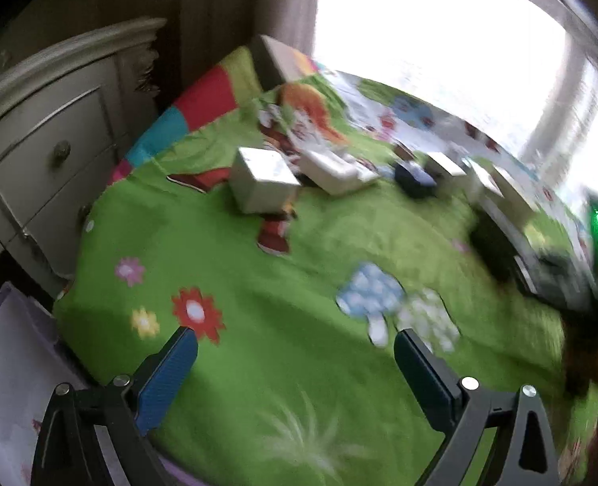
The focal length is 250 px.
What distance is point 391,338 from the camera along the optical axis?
0.479 ft

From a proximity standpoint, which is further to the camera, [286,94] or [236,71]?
[286,94]

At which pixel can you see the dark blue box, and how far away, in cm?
(414, 178), 24.6 cm

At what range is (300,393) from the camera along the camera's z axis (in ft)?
0.384

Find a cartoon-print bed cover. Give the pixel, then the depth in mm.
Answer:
[299, 302], 154 mm

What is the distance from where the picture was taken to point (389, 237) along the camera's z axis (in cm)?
21.0

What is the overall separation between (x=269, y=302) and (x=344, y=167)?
0.149 m

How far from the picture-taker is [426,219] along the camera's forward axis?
237mm

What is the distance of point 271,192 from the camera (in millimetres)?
183

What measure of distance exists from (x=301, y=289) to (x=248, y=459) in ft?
0.365

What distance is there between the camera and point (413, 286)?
177 mm

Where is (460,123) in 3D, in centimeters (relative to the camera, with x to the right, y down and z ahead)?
(34.9, -26.6, 40.6)

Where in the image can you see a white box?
(263,182)

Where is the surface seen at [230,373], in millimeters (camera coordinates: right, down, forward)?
(-36, 68, 113)

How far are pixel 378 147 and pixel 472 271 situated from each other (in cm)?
22.6

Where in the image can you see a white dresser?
(47, 150)

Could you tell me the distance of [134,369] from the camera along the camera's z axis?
0.312 feet

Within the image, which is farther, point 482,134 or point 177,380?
point 482,134

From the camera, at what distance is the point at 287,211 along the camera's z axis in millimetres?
212

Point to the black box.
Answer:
[510, 258]

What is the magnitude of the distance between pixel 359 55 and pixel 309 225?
48.1cm

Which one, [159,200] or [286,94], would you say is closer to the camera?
[159,200]
